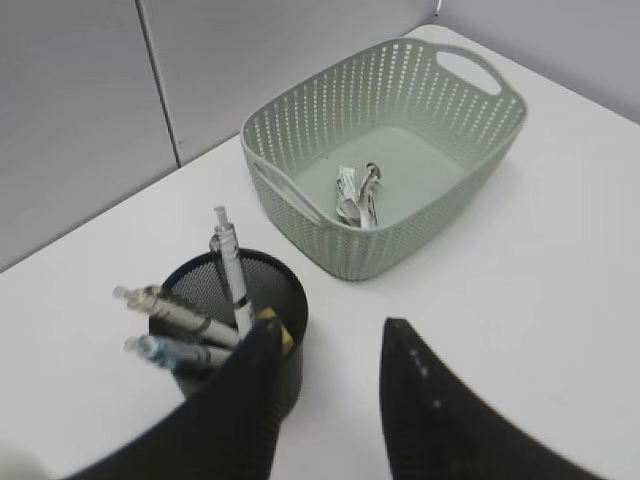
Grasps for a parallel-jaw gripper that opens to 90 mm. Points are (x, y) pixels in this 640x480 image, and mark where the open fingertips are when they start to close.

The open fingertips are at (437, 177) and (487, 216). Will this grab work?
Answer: Yes

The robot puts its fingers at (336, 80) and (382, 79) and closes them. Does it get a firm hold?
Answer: No

